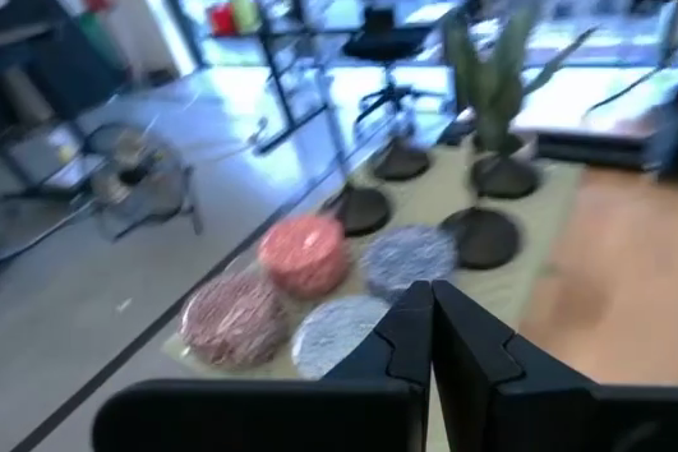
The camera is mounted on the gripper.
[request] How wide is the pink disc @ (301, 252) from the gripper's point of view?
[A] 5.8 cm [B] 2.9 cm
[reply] [A] 5.8 cm
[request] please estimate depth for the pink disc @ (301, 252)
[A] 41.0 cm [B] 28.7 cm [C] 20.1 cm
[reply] [B] 28.7 cm
